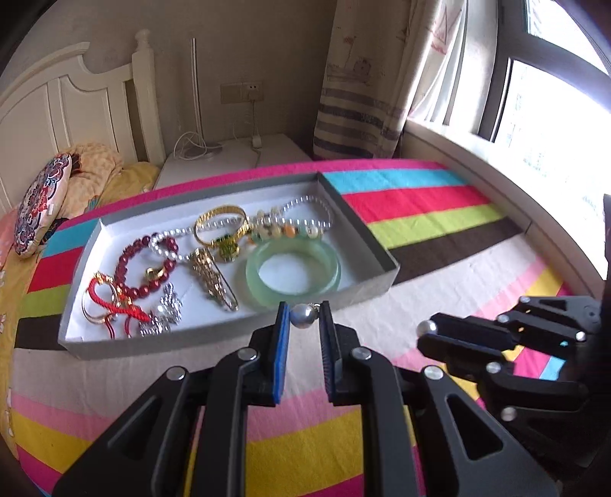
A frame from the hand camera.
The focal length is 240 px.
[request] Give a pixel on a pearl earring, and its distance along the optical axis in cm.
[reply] (304, 315), 12.3 centimetres
